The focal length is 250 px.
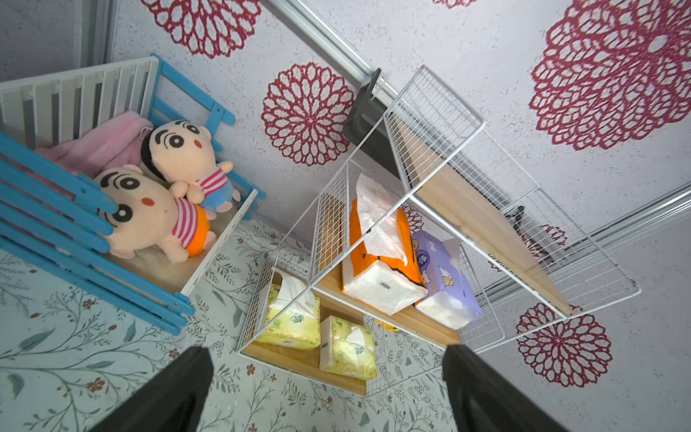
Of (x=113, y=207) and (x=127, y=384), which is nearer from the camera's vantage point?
(x=113, y=207)

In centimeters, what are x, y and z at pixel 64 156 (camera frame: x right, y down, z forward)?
(-39.5, -7.9, 33.4)

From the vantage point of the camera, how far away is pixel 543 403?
71.3 centimetres

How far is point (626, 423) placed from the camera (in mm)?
593

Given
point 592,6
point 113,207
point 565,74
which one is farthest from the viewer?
point 565,74

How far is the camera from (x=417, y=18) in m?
0.434

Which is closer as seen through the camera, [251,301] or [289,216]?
[251,301]

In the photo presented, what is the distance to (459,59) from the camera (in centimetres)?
47.2

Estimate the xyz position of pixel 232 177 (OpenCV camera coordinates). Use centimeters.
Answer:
(-25.9, -8.2, 56.4)

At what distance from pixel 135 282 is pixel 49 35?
373 millimetres

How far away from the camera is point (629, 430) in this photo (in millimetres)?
586

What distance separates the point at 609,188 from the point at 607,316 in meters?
0.317

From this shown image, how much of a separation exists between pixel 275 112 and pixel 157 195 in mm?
287

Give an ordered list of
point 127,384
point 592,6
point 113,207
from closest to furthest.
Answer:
point 113,207, point 127,384, point 592,6

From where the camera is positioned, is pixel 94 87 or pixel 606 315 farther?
pixel 606 315

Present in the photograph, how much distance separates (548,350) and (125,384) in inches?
39.20

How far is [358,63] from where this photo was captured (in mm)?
466

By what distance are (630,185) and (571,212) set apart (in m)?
0.123

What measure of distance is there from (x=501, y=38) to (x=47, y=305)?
793 millimetres

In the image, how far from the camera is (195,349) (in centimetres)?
8.4

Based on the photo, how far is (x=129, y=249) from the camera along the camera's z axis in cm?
32.7

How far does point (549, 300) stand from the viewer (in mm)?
329

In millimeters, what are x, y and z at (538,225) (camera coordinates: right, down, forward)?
(528, 25, 720)
